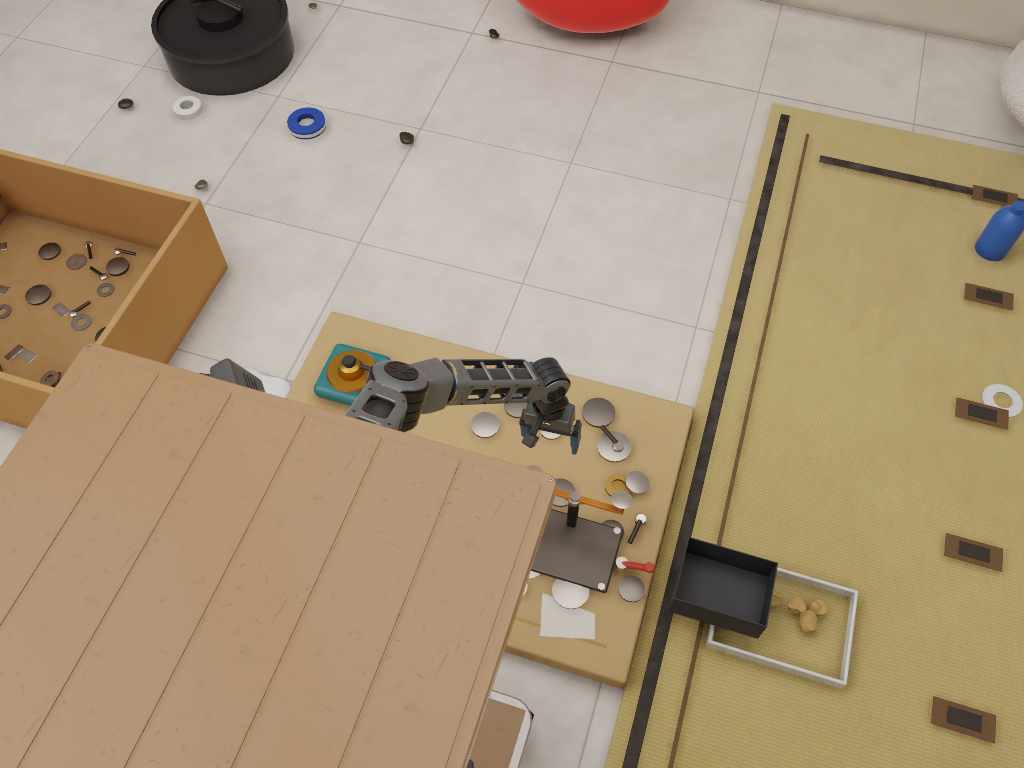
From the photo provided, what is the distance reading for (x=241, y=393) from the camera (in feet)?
3.413

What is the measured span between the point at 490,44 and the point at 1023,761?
258.2cm

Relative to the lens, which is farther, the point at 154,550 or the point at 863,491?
the point at 863,491

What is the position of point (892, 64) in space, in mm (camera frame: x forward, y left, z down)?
(3090, -1283, -1077)

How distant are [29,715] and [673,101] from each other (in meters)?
2.660

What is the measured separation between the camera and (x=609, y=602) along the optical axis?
2.042 m

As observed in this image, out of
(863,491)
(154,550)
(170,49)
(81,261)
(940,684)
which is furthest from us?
(170,49)

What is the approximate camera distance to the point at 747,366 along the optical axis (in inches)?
95.58

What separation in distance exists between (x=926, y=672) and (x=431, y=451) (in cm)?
151.7

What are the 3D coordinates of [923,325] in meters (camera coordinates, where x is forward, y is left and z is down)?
(2.496, -1.121, -0.159)

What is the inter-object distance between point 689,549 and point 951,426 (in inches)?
31.56

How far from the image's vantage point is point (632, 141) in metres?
2.899

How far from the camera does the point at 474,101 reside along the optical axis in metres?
3.001

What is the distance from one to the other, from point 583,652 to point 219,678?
123.3 centimetres

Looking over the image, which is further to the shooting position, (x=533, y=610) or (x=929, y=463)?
(x=929, y=463)

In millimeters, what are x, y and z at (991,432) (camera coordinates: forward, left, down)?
(2319, -1213, 123)

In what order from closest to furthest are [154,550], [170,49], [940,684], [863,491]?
[154,550], [940,684], [863,491], [170,49]

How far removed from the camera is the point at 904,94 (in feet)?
9.876

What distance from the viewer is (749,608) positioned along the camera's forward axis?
2029 mm

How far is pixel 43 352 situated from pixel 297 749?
197.5 cm

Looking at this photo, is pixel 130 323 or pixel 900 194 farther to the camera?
pixel 900 194

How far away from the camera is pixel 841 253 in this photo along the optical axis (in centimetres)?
263.3

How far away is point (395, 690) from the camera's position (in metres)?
0.862
